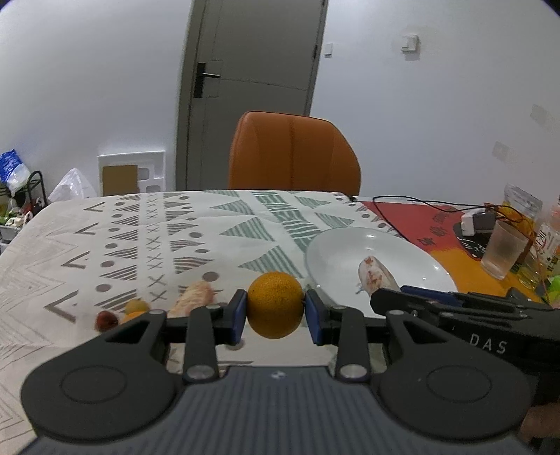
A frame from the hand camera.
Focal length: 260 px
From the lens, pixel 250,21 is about 122.7 cm away.
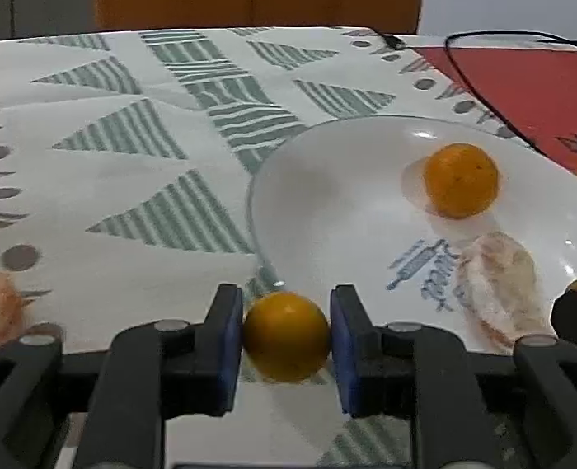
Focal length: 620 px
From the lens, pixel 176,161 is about 34.5 cm away.
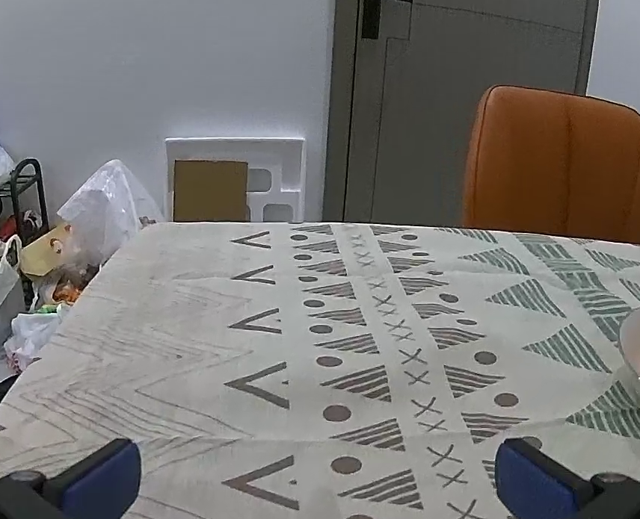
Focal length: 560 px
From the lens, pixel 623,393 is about 38.2 cm away.
